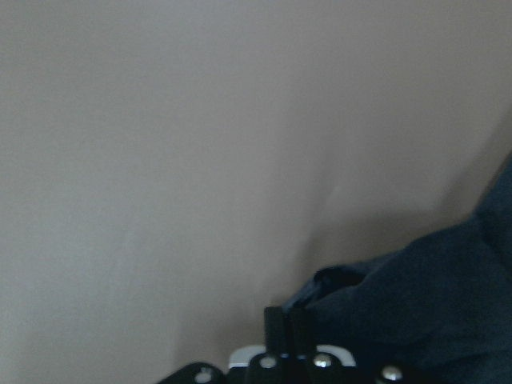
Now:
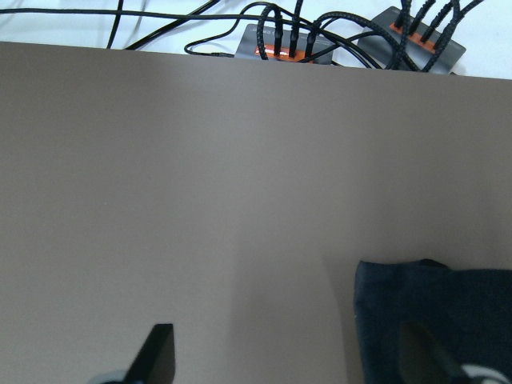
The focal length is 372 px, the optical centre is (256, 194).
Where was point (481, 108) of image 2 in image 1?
out of view
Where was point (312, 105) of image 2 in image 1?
out of view
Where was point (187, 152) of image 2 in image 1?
out of view
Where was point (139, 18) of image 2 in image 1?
out of view
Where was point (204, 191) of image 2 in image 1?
out of view
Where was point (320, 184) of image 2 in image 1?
out of view
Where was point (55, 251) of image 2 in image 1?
out of view
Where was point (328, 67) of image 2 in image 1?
out of view
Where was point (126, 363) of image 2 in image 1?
out of view
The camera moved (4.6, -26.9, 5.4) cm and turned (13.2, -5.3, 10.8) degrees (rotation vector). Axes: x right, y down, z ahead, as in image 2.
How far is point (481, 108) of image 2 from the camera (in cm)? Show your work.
Same point in image 1: out of view, so can't triangulate
Depth by eye ≈ 29.9 cm
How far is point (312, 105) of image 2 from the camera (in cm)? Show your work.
Same point in image 1: out of view, so can't triangulate
Depth by eye ≈ 29.8 cm
